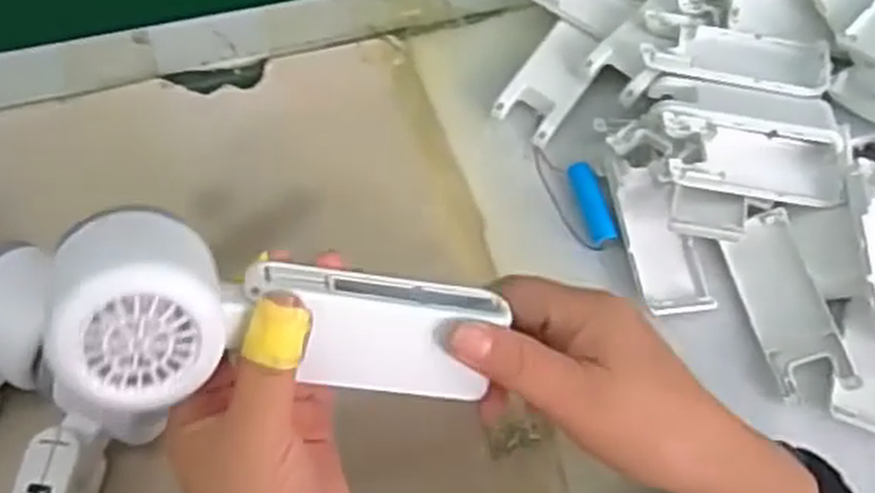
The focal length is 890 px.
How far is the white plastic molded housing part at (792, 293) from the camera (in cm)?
48.4
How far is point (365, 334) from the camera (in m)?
0.311
